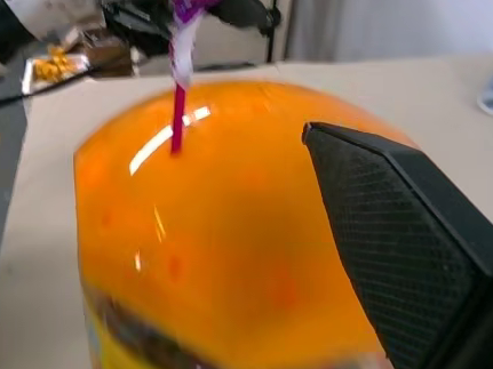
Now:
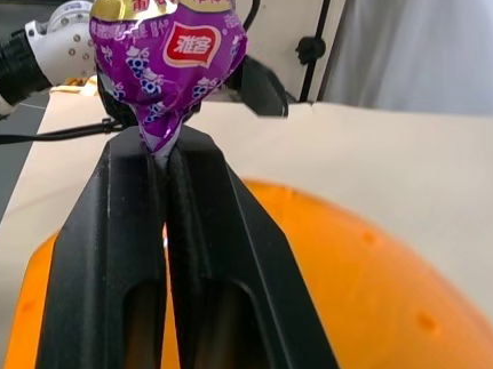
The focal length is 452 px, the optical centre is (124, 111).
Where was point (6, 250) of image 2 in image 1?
[23, 216]
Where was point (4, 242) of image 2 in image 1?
[19, 210]
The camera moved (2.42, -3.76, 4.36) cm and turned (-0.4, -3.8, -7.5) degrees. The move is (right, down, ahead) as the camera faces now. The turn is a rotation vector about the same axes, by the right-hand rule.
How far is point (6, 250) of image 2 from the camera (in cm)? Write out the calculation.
Same point in image 1: (23, 216)
Lens distortion: small
With the camera's turn undone = (23, 216) rotated by (0.4, 3.8, 7.5) degrees = (42, 199)
Disparity in y = 199 − 250 = -51 px
Pixels from centre = 199 − 111 = 88 px
Depth = (focal length × move down − pixels from centre × move ahead) ÷ disparity = (452 × (-3.76) − 88 × 4.36) ÷ (-51) = (-1699.52 − 383.68) ÷ (-51) = -2083.2 ÷ (-51) = 40.8 cm
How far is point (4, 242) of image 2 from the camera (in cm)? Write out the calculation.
Same point in image 1: (19, 210)
Lens distortion: small
With the camera's turn undone = (19, 210) rotated by (0.4, 3.8, 7.5) degrees = (39, 193)
Disparity in y = 193 − 242 = -49 px
Pixels from centre = 193 − 111 = 82 px
Depth = (focal length × move down − pixels from centre × move ahead) ÷ disparity = (452 × (-3.76) − 82 × 4.36) ÷ (-49) = (-1699.52 − 357.52) ÷ (-49) = -2057.04 ÷ (-49) = 42.0 cm
